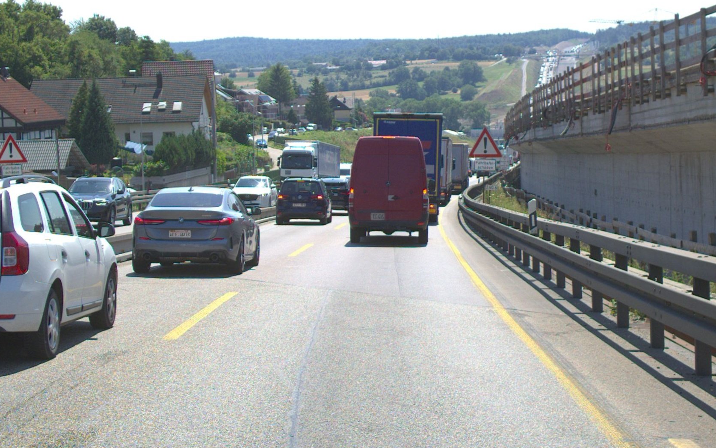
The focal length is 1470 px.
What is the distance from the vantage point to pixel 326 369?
11987mm

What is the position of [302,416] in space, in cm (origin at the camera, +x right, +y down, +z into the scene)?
(-36, 124, 956)

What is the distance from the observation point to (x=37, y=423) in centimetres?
917

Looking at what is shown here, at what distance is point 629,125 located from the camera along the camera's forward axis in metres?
40.1

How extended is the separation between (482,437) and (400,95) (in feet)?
150

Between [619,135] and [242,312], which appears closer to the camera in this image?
[242,312]

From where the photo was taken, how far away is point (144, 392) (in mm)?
10594

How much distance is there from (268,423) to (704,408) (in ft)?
10.1

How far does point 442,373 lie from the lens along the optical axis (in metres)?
11.9

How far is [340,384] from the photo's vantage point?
1102 cm

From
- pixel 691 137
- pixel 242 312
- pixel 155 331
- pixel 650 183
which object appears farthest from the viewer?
pixel 650 183

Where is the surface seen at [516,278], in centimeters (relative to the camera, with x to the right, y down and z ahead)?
(256, 88, 2381)

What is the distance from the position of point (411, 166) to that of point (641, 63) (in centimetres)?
678

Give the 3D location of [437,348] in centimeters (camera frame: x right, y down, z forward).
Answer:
(73, 114, 1351)

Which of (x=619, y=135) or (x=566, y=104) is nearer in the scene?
(x=619, y=135)

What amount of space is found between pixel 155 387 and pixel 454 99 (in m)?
44.2

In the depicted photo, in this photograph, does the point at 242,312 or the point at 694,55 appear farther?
the point at 694,55

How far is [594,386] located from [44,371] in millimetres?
4313

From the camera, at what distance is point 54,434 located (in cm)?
878

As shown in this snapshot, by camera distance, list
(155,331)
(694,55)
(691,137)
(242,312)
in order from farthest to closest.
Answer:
(691,137) > (694,55) > (242,312) > (155,331)

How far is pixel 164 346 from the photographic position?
1346 cm

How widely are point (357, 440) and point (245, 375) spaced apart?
2.82 meters

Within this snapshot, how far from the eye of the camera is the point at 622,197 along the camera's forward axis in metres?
49.1
